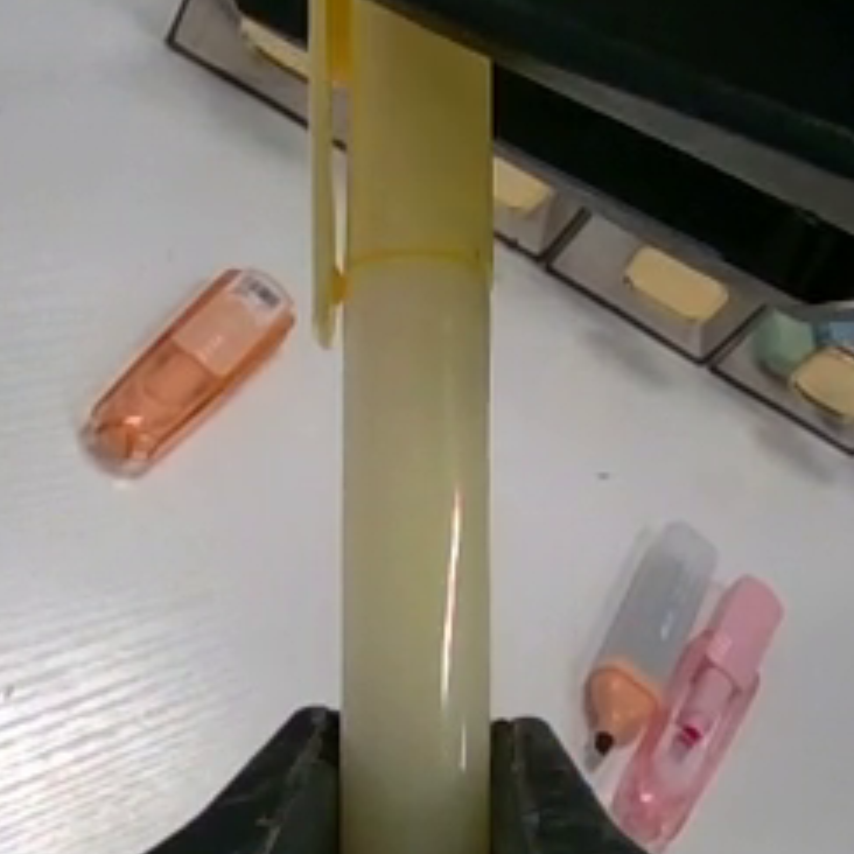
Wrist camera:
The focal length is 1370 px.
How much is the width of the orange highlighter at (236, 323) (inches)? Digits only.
1.0

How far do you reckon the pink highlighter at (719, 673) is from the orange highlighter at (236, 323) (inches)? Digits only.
7.2

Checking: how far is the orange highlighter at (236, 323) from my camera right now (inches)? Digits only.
15.8

